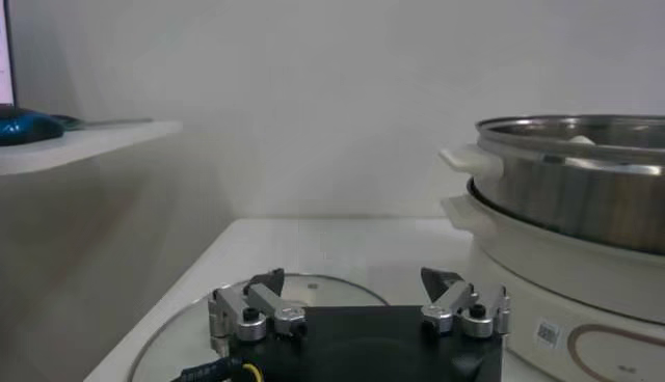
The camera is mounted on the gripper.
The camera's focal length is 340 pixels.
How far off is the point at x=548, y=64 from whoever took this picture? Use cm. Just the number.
60.1

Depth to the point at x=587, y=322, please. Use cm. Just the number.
26.9

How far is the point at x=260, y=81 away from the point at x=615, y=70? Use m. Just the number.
0.639

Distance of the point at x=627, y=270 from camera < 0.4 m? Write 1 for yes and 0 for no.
1

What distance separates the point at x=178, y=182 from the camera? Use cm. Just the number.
72.1

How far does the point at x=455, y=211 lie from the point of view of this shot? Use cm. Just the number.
36.2

